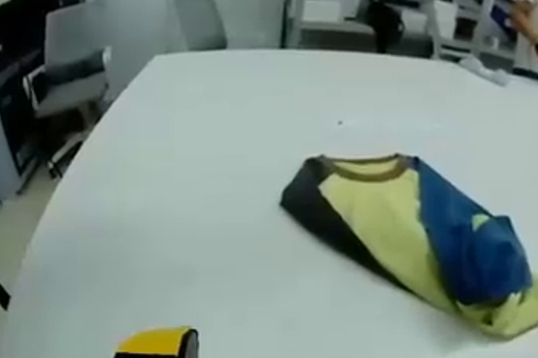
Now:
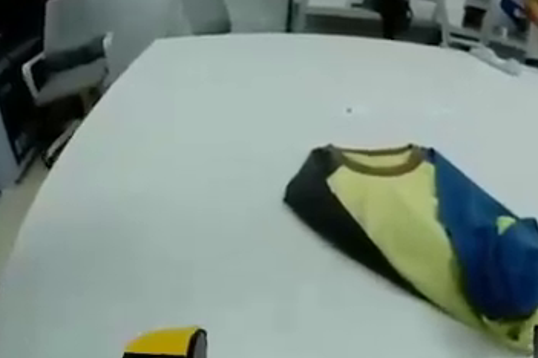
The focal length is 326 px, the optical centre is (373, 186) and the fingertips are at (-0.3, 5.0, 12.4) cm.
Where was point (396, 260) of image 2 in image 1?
[381, 257]
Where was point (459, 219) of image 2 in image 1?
[438, 219]
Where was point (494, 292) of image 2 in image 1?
[468, 282]
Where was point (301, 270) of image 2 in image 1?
[296, 266]
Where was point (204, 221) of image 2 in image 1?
[207, 224]
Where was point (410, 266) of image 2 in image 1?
[393, 262]
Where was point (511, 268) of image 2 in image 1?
[483, 260]
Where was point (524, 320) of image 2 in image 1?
[497, 307]
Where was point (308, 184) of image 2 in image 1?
[302, 190]
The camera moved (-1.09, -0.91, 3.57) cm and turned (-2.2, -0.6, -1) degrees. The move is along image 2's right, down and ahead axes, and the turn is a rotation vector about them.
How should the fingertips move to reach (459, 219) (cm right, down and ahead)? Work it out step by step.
Same point in image 1: (438, 219)
Lens distortion: small
With the camera's turn undone = (438, 219) rotated by (2.2, 0.6, 1) degrees = (441, 208)
Shift in x = 441 - 459 = -18 px
Pixels from centre = 441 - 373 = 68 px
Depth = (focal length * move right - pixels from centre * move ahead) / shift = (326 * (-1.09) - 68 * 3.57) / (-18) = (-355.34 - 242.76) / (-18) = -598.1 / (-18) = 33.2 cm
Right of the camera ≈ 9.0 cm
Down from the camera ≈ 3.5 cm
From the fingertips = (right, down, depth) - fingertips = (9.0, 3.5, 33.2) - (-0.3, 5.0, 12.4) = (9.3, -1.5, 20.8) cm
Between the fingers? no
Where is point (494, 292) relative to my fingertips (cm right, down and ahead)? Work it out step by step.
Same point in image 1: (468, 282)
Lens distortion: too large to triangulate
Depth ≈ 23.5 cm
Right of the camera ≈ 9.6 cm
Down from the camera ≈ 8.4 cm
From the fingertips = (right, down, depth) - fingertips = (9.6, 8.4, 23.5) - (-0.3, 5.0, 12.4) = (9.9, 3.4, 11.1) cm
Between the fingers? no
